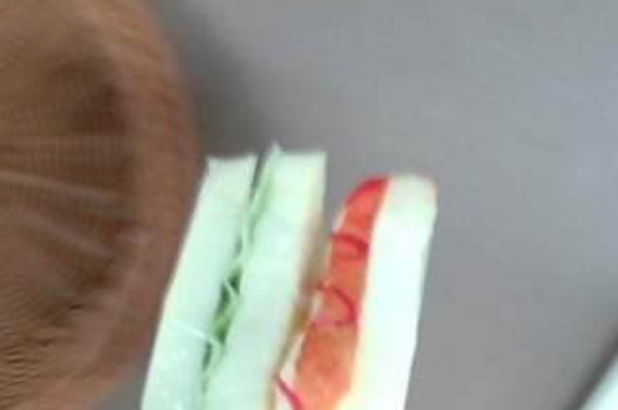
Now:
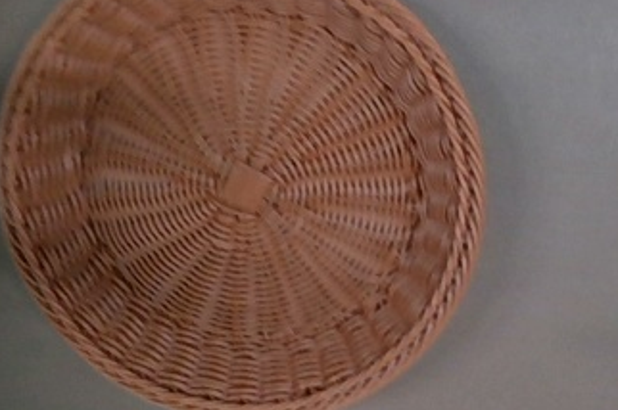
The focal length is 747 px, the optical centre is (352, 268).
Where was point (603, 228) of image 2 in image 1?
hidden
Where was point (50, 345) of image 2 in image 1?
out of view
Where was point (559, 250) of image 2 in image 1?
hidden
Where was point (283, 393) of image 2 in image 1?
out of view
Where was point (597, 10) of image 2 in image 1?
[380, 78]
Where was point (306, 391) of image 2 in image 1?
out of view
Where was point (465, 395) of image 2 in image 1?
out of view
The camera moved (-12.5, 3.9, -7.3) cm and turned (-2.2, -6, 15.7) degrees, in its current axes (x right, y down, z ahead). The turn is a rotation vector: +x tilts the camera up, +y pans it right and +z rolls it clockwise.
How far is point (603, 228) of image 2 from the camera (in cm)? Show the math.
Same point in image 1: hidden, so can't triangulate
Depth by eye ≈ 49.3 cm
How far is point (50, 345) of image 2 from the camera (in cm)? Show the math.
Same point in image 1: out of view, so can't triangulate
Depth by eye ≈ 54.0 cm
